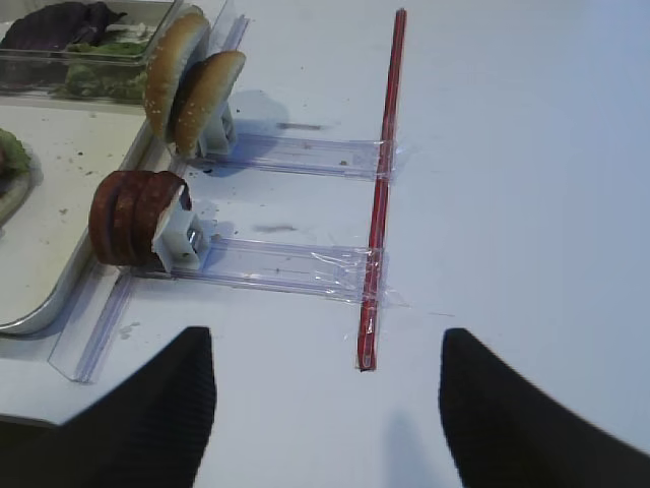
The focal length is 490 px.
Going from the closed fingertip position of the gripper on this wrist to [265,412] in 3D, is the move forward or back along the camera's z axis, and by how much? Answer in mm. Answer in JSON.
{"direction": "forward", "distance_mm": 164}

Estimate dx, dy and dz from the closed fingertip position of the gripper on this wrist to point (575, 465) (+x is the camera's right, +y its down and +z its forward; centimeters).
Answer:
(3.3, -0.2, -5.3)

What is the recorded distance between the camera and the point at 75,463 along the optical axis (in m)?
0.067

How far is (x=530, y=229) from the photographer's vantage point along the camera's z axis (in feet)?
1.165

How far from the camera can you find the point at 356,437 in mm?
274

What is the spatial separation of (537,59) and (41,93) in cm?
46.3

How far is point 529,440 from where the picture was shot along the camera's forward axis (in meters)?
0.073

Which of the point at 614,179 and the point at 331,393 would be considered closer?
the point at 331,393

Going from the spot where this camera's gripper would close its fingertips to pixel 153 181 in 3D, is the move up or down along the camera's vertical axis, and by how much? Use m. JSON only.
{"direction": "up", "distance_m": 0.063}

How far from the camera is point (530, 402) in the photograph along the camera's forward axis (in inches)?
3.32

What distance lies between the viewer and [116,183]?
308 millimetres

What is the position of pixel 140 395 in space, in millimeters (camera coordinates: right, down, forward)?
(-32, 29, 86)

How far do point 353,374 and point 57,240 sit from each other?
0.233 metres

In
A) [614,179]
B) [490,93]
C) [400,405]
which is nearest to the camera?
[400,405]

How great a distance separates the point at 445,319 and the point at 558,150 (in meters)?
0.185

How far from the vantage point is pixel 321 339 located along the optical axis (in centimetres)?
30.9

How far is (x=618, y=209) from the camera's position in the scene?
36.3cm

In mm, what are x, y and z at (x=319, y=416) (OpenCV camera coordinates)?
(-5, 106, 281)

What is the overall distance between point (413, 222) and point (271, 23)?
0.964ft

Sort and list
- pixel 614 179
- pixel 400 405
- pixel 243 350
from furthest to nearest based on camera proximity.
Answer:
1. pixel 614 179
2. pixel 243 350
3. pixel 400 405

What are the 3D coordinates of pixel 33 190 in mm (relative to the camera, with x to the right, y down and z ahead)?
(-229, -30, 388)

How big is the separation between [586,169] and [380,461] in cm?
27.1

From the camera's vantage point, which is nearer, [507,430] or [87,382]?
[507,430]

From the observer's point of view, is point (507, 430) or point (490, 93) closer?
point (507, 430)

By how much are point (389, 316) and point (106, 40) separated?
1.311 ft

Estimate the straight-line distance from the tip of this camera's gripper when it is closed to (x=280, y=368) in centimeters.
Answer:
18.8

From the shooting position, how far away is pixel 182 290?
13.14 inches
